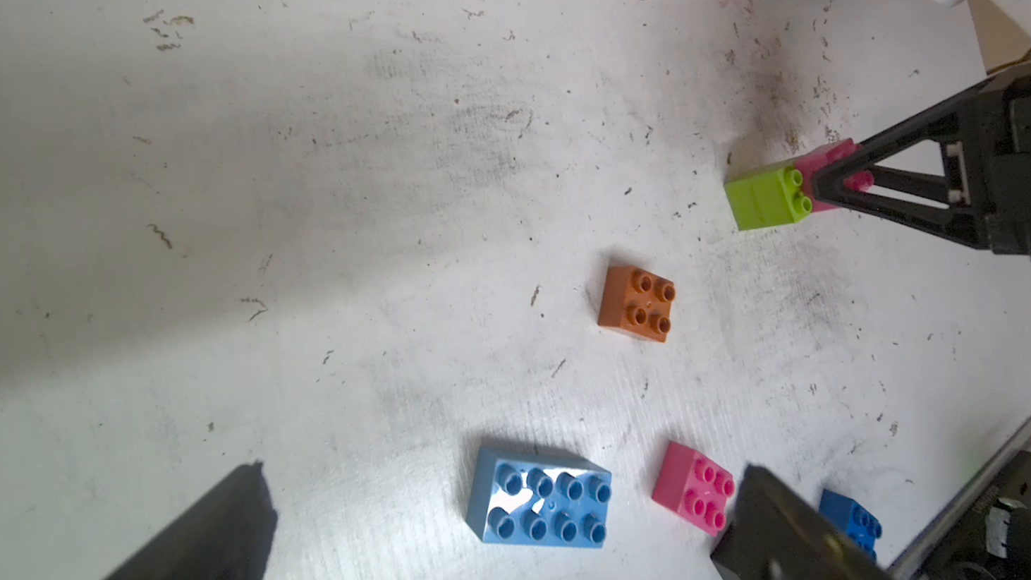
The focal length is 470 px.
Query: For a two-finger grasp, how wide is the orange brick at (639,296), in centimeters?
Result: From the image, the width of the orange brick at (639,296) is estimated at 3.6 centimetres.
